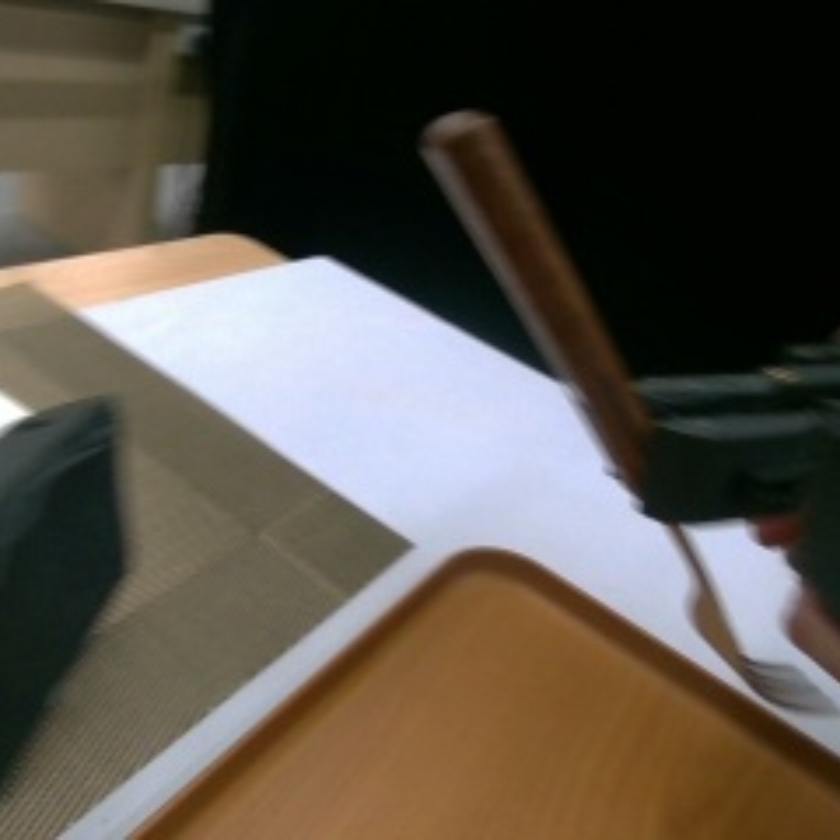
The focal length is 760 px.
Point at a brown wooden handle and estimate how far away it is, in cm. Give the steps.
Position in the image: (467, 148)
Opposite edges: (519, 314), (579, 278)
Apparent span = √((579 - 519)² + (314 - 278)²) = 70 px
Real span ≈ 1.3 cm
Depth = focal length · real span / apparent span = 760 · 1.3 / 70 = 14.1 cm
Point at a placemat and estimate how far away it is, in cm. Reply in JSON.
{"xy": [253, 547], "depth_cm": 32.9}
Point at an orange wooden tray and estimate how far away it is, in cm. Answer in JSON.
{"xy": [509, 719], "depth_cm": 28.2}
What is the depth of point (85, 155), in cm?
171.5
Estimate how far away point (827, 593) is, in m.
0.085
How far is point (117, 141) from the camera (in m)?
1.762
